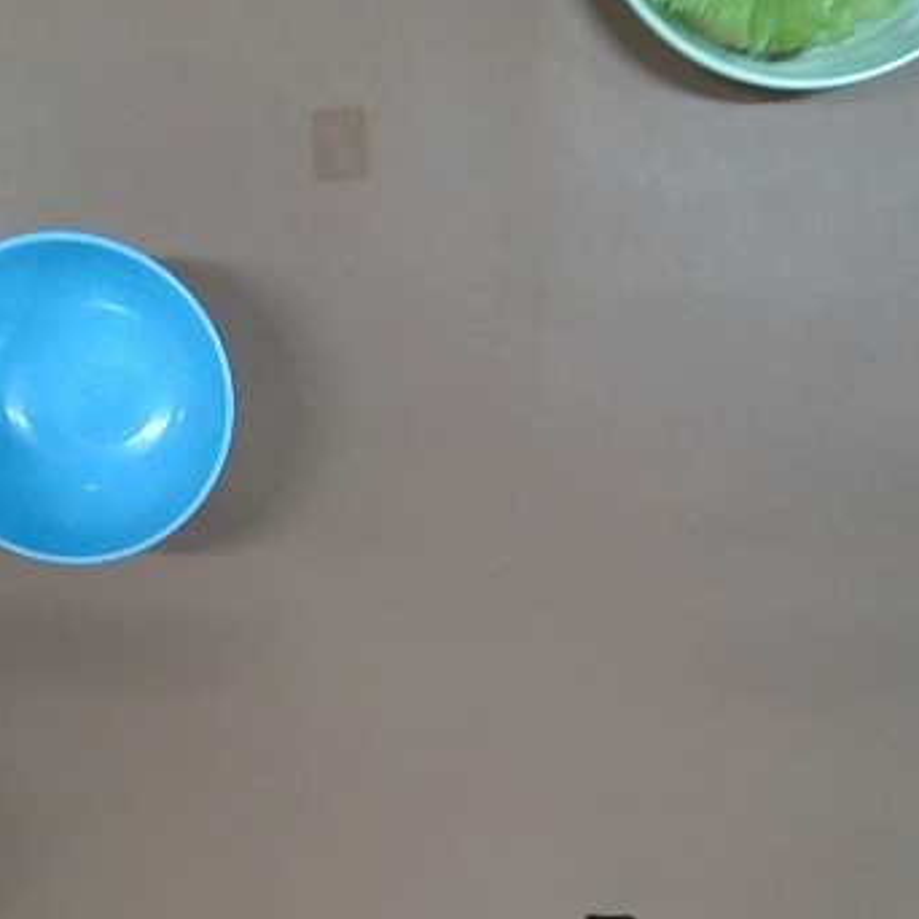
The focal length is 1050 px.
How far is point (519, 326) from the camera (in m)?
0.473
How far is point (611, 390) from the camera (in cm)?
48.1
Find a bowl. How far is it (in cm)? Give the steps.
Pixel: (65, 372)
Opposite edges: (67, 232), (67, 562)
Size in pixels = 562 - 232 = 330 px
Actual size ≈ 13.5 cm
Depth = focal length × actual size / size in pixels = 1050 × 13.5 / 330 = 43.0 cm
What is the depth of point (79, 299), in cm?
45.1
